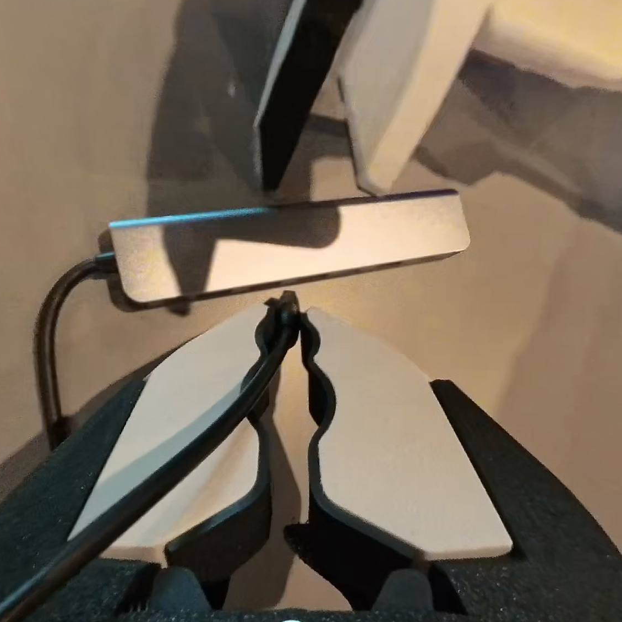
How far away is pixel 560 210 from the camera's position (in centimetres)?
23.2

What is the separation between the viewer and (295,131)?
16.0cm

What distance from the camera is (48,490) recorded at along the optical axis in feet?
0.219

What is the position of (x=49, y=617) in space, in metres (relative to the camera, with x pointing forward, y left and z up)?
(0.050, 0.032, -0.038)

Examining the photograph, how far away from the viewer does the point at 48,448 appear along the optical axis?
126 mm

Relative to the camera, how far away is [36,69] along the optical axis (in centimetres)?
14.6

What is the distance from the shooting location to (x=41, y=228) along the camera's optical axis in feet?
0.449

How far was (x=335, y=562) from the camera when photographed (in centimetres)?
7.1

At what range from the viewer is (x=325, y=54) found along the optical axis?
5.97 inches

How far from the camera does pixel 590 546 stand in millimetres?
63
